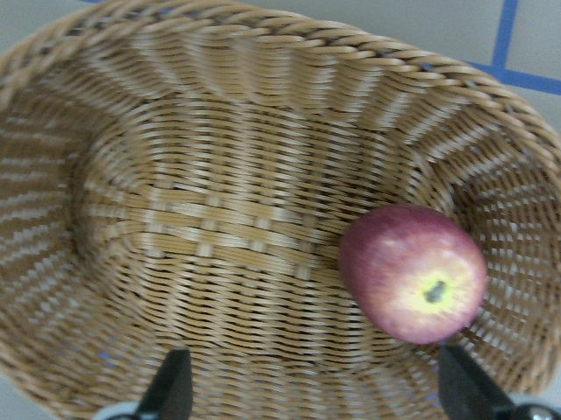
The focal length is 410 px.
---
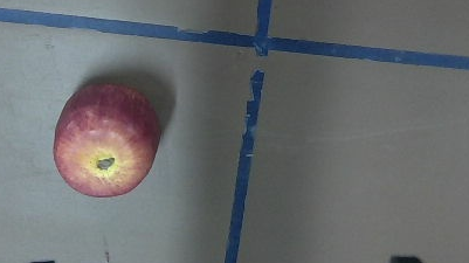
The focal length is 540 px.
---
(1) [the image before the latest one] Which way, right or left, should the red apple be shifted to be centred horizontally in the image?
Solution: left
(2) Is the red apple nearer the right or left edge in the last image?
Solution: left
